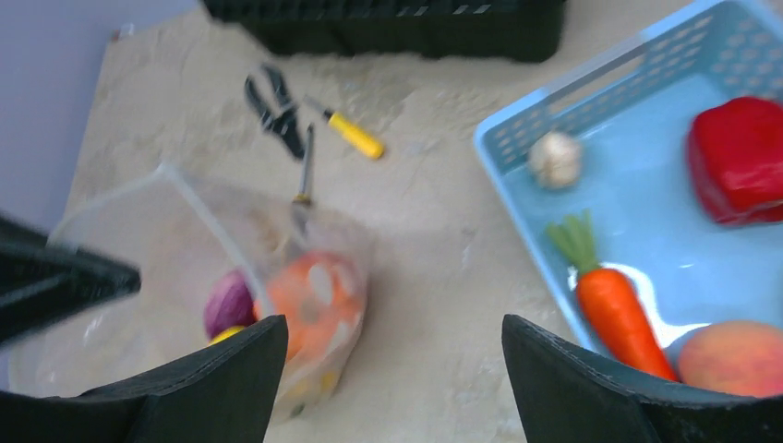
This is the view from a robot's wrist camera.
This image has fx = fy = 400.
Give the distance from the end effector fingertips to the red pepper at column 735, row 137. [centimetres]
Approx. 28.6 centimetres.

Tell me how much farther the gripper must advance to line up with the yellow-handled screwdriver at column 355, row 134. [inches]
Approx. 12.7 inches.

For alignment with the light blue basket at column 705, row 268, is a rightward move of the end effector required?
Yes.

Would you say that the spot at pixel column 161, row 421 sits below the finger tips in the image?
Yes.

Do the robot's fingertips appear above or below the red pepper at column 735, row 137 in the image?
Below.

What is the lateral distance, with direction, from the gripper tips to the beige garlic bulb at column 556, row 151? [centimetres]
Right 13.7 centimetres.

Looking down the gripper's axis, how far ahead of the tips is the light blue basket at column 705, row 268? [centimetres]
Approx. 12.0 centimetres.

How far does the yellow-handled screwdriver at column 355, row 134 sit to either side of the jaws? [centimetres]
Left 4.3 centimetres.

